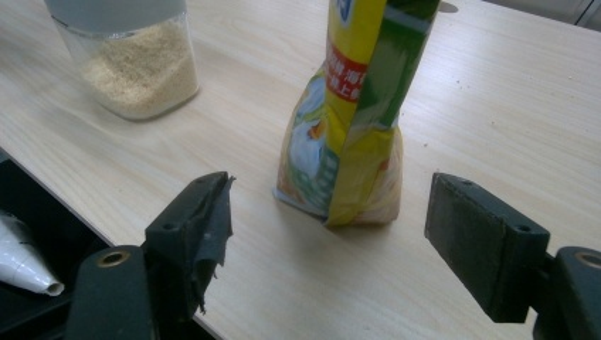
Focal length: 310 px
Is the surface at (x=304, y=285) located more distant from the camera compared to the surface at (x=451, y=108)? No
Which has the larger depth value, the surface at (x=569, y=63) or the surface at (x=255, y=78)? The surface at (x=569, y=63)
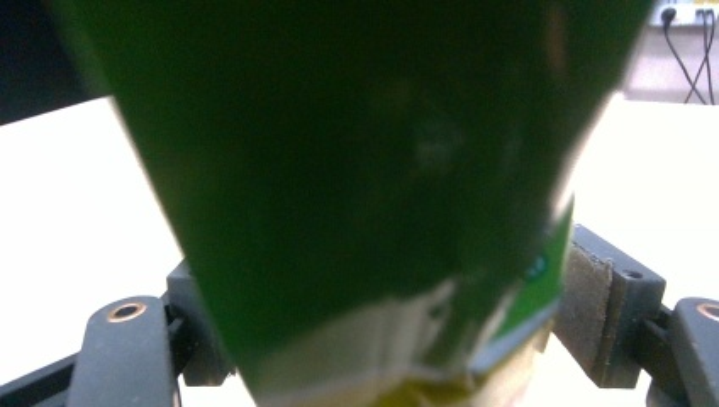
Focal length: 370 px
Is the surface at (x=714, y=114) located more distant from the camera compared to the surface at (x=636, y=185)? Yes
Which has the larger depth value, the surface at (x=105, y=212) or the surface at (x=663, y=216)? The surface at (x=105, y=212)
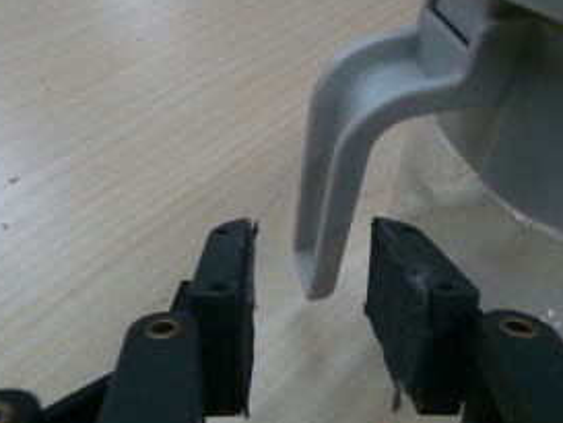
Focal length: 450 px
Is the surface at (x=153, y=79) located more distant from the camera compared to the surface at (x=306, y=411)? Yes
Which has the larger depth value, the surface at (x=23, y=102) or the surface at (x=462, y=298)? The surface at (x=23, y=102)
